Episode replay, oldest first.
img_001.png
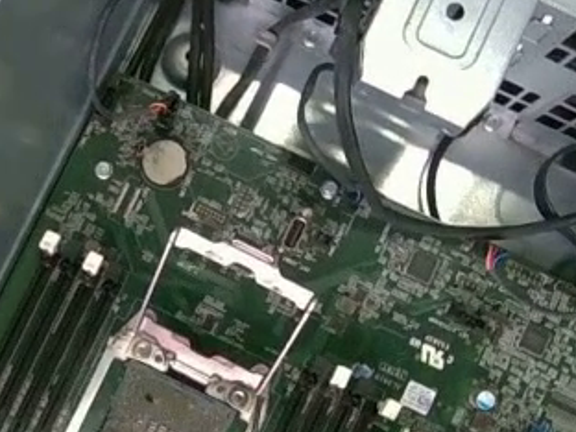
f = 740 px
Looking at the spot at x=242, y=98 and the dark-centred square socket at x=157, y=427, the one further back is the spot at x=242, y=98.
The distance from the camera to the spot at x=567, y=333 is 335 mm.
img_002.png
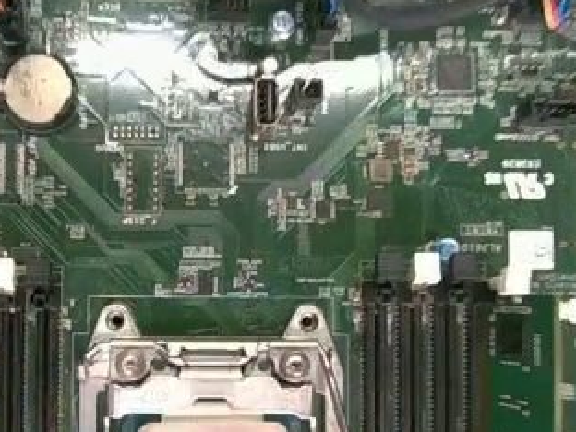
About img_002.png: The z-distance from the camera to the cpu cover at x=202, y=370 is 201 mm.
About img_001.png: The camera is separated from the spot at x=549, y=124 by 352 mm.
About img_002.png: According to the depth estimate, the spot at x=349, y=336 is 214 mm from the camera.
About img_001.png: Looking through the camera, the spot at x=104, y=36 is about 305 mm away.
